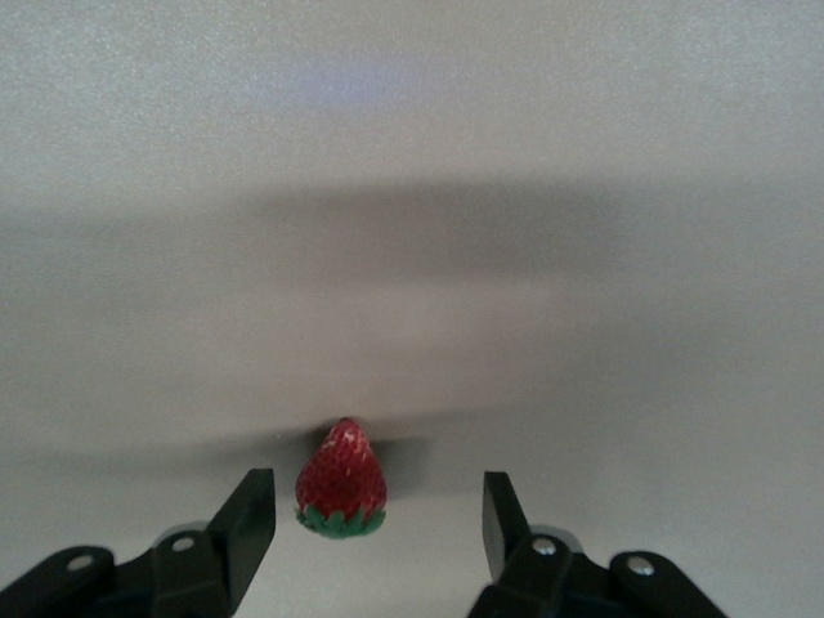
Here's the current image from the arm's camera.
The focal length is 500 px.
Query: Measure how far the strawberry is from the gripper's fingertips.
Result: 15 millimeters
